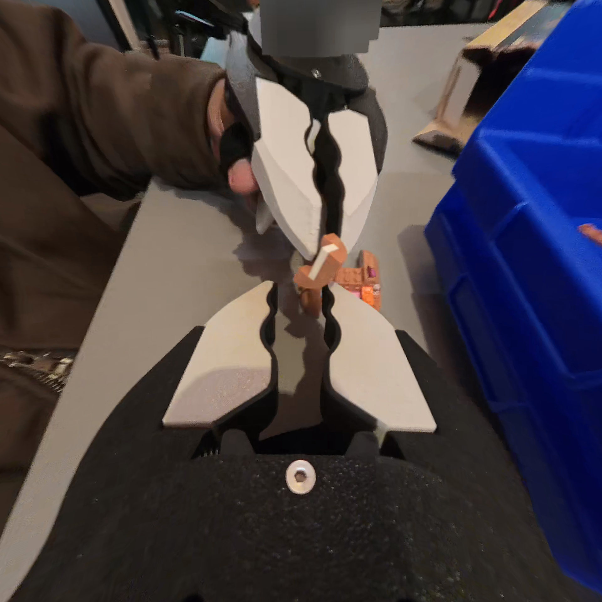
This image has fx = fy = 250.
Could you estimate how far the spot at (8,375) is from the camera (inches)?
6.7 in
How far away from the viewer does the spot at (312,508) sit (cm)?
4.6 cm
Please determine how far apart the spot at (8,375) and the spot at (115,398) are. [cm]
7.4 cm
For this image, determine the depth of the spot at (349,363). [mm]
80 mm
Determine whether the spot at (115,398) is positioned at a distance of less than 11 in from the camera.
yes
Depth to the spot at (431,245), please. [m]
0.200 m
